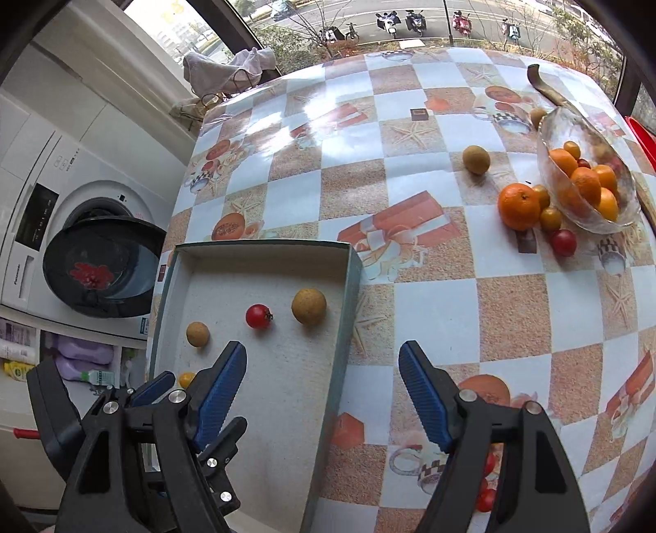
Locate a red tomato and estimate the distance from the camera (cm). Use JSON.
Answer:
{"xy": [258, 316], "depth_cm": 20.3}

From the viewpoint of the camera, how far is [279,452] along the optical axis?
181 mm

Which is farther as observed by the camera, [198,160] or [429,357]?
[198,160]

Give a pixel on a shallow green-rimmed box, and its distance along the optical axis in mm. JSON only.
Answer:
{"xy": [353, 287], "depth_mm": 181}

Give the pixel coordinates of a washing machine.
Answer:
(74, 246)

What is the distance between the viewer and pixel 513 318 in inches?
5.79

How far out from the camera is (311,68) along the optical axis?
1.014ft

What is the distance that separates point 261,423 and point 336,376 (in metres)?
0.094

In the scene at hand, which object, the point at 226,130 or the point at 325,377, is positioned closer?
the point at 325,377

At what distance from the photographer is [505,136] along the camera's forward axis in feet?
0.586

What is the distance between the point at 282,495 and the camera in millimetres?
167

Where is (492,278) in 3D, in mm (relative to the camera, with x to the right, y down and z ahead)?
(131, -1, 161)

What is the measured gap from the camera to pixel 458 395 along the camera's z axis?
0.071 metres

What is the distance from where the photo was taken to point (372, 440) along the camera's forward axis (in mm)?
162

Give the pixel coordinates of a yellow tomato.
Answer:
(187, 378)

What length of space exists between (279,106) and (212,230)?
0.219 m

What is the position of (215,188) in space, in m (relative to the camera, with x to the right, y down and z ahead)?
(-0.147, -0.128, 0.311)

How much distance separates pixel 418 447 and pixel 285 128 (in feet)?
1.256

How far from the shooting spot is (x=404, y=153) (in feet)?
0.712

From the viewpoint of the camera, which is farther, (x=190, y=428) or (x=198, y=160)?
(x=198, y=160)

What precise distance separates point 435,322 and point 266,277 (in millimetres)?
153
